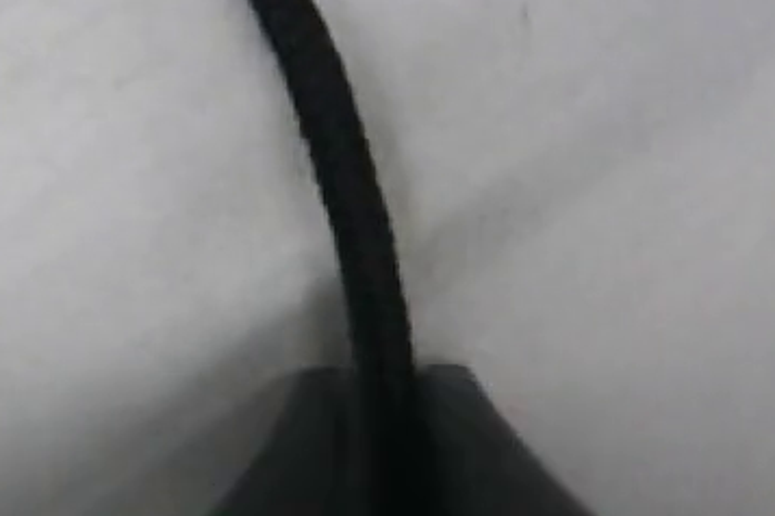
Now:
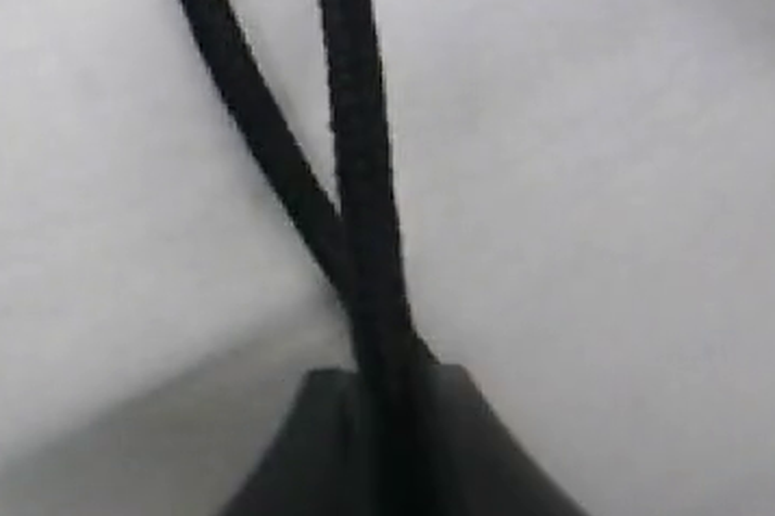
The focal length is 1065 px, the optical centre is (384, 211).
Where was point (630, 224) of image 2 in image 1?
out of view
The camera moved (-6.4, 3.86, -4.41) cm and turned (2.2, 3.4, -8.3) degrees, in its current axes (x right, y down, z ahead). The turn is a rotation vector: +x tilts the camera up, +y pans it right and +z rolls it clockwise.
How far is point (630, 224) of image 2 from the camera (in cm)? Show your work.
In image 1: out of view, so can't triangulate
Depth by eye ≈ 16.7 cm
